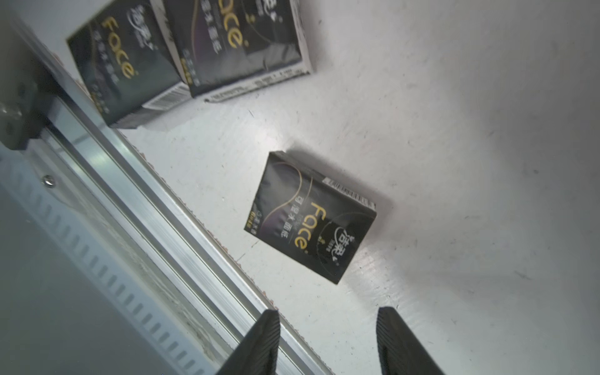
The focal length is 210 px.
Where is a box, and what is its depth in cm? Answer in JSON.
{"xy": [311, 217], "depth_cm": 10.5}
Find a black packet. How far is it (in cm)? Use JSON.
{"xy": [123, 56], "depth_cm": 10.2}
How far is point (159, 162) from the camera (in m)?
0.14
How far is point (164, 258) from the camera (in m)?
0.17
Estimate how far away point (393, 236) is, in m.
0.12
